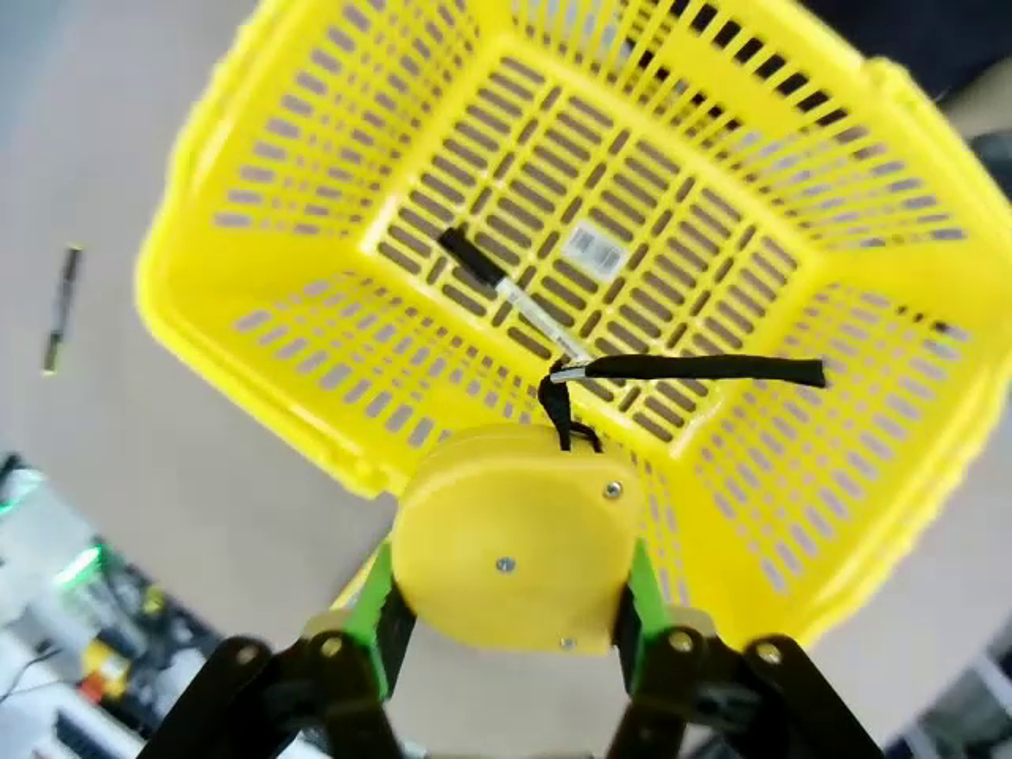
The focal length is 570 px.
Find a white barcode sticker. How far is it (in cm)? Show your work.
Position in the image: (589, 245)
Edge pixels: (571, 235), (619, 271)
Size in pixels = sqrt((619 - 571)**2 + (271 - 235)**2) = 60 px
Physical size ~ 4.0 cm
Depth = focal length * physical size / size in pixels = 570 * 4.0 / 60 = 38.0 cm
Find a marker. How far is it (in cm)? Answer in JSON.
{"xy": [454, 244], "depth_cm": 36.5}
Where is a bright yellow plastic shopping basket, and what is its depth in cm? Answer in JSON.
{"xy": [770, 193], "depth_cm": 32.3}
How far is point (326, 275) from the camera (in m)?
0.335
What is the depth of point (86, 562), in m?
0.611
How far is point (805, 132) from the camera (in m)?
0.229
